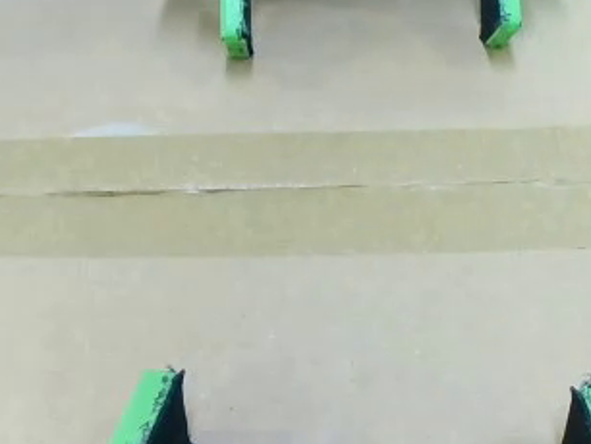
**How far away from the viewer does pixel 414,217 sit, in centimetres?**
I'd estimate 19.1 centimetres.

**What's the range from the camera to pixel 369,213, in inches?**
Approximately 7.6 inches.

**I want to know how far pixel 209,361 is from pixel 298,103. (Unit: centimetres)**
Around 9.4 centimetres, point to point.

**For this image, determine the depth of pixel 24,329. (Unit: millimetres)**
The depth is 176 millimetres.

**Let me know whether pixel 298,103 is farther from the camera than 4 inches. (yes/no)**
Yes

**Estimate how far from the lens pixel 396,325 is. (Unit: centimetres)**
The depth is 17.0 centimetres.

